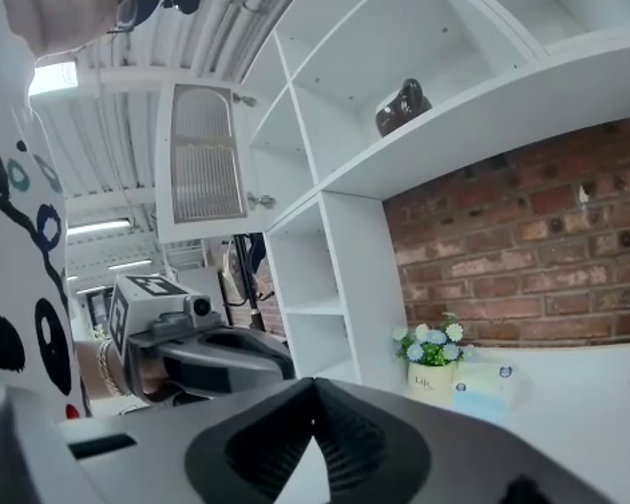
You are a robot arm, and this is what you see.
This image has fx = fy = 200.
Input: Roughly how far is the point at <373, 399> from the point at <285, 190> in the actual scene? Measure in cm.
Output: I'd say 70.9 cm.
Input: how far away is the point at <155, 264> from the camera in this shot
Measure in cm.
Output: Around 411.9 cm.
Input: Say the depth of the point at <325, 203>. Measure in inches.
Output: Somewhere near 16.4 in.
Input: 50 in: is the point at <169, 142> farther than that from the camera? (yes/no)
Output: no
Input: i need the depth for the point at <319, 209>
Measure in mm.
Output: Estimated at 476 mm.
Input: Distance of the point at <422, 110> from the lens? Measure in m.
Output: Looks like 0.251 m.
